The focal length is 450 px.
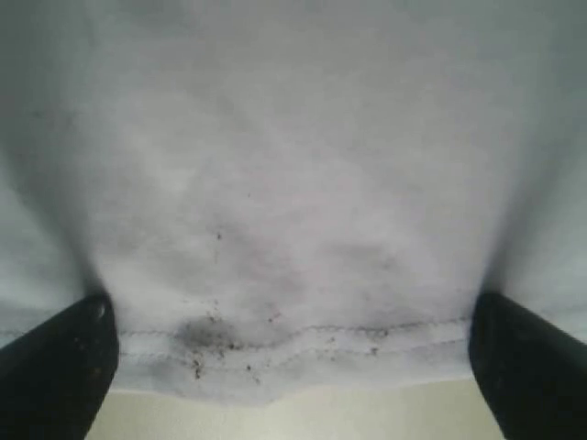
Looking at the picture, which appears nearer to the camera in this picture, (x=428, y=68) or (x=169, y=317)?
(x=428, y=68)

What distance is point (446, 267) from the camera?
0.375 feet

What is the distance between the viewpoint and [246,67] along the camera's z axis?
0.10 metres

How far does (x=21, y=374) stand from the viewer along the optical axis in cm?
8.1

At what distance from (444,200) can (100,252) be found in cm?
8.5

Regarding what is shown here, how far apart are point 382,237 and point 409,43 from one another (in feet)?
0.15

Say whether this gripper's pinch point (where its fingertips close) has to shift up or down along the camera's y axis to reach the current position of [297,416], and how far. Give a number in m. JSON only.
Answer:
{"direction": "down", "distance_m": 0.029}

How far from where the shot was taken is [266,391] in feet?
0.42

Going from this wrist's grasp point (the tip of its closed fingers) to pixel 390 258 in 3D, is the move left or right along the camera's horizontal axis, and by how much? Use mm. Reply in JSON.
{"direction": "right", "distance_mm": 23}

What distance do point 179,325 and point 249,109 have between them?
6.3cm

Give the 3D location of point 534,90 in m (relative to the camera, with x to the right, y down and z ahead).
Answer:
(0.052, -0.024, 0.097)

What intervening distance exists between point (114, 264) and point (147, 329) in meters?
0.02

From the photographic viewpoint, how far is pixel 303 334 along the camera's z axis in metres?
0.12

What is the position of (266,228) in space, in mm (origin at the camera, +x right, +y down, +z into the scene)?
(-6, 6, 112)

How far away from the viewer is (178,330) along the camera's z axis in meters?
0.12

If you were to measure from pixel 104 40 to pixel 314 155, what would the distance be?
0.166 feet

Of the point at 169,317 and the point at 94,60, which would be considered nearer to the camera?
the point at 94,60

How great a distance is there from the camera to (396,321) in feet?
0.40

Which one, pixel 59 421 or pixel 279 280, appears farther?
pixel 279 280

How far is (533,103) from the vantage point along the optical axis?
9.9 centimetres

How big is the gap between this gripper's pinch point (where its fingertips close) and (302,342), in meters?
0.005

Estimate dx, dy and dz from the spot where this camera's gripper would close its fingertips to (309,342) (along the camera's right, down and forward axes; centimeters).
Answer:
(0.3, 0.4, 0.3)

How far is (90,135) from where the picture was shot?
10.3 centimetres

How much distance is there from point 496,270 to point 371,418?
0.06 metres

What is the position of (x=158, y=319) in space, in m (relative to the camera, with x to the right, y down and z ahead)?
(-0.036, 0.032, 0.123)
